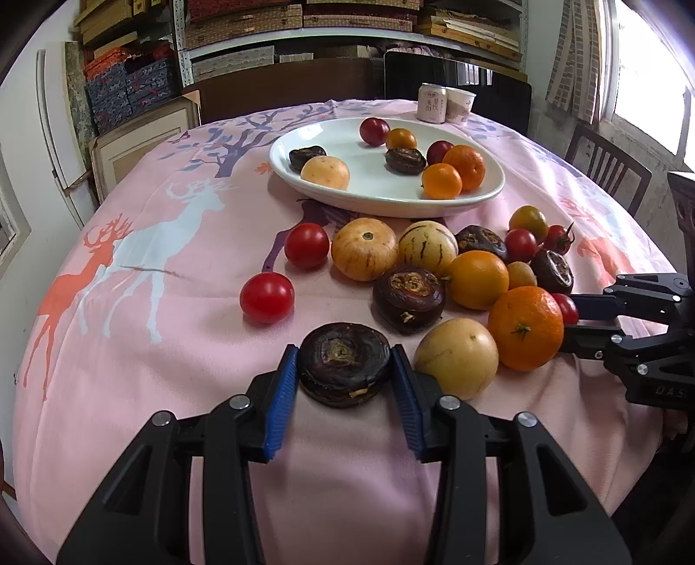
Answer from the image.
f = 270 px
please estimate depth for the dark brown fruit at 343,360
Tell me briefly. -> The camera is 11.3 cm from the dark brown fruit at 343,360.
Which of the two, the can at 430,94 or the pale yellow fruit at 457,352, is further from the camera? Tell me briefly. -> Looks like the can.
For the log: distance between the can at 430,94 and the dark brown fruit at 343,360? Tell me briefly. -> About 57.3 cm, straight-line.
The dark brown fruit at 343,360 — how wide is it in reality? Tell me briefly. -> Something like 3.9 cm.
